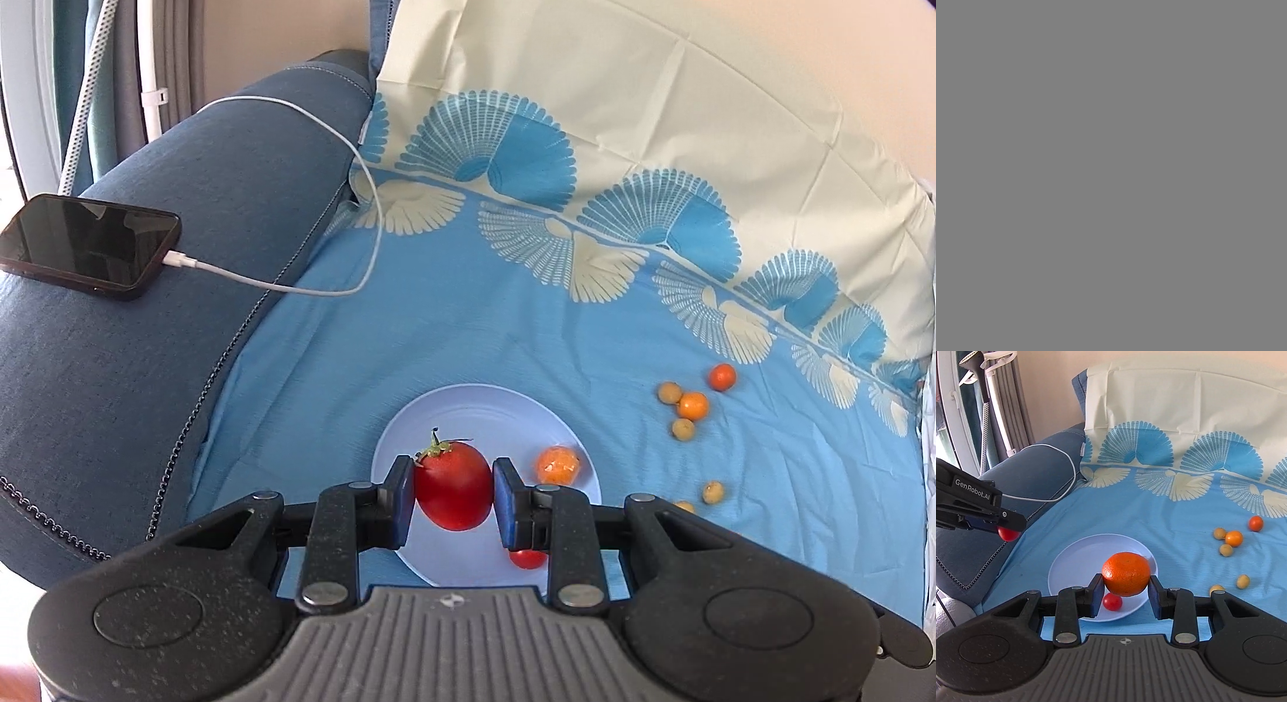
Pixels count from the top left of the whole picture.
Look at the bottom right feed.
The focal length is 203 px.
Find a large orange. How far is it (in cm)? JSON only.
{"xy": [1126, 574], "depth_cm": 12.2}
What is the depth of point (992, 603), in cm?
31.2
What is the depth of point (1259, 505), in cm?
47.8
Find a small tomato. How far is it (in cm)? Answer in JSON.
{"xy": [1112, 601], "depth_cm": 29.5}
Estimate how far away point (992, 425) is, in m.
0.650
